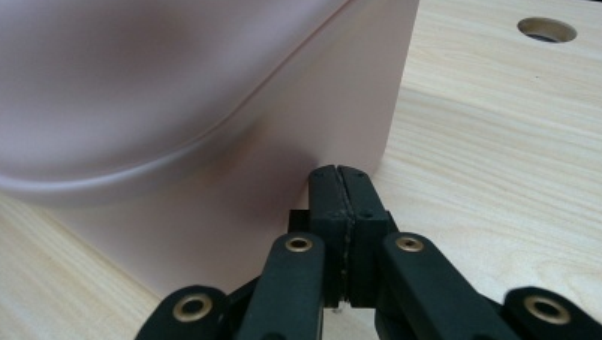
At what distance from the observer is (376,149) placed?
0.182 meters

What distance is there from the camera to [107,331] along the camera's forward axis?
0.494ft

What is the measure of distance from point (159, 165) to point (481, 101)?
247 millimetres

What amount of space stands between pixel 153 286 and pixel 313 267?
9.0cm

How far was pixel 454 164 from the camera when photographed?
8.04 inches

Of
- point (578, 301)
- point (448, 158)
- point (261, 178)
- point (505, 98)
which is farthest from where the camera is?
point (505, 98)

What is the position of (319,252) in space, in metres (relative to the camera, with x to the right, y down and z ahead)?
(0.004, 0.017, 0.068)

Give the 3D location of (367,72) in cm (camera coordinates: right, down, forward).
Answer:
(2.2, -3.1, 10.5)

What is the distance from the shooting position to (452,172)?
0.200 meters

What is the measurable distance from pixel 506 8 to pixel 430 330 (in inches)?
15.59

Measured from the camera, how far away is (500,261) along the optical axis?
16.2cm

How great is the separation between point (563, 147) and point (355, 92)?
18.5 cm

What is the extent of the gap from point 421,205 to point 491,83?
0.462 ft

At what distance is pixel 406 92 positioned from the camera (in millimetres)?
253

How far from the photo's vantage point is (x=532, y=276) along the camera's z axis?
15.6 cm

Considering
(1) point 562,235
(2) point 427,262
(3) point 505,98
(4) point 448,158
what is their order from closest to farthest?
(2) point 427,262 < (1) point 562,235 < (4) point 448,158 < (3) point 505,98

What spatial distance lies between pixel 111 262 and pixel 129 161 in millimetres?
137

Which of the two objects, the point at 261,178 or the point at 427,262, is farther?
the point at 261,178

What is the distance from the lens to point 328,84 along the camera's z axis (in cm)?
8.7

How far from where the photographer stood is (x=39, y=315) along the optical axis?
0.157 meters

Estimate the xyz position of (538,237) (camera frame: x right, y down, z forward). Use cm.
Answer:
(12.6, 3.6, 16.9)

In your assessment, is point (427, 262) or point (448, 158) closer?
point (427, 262)
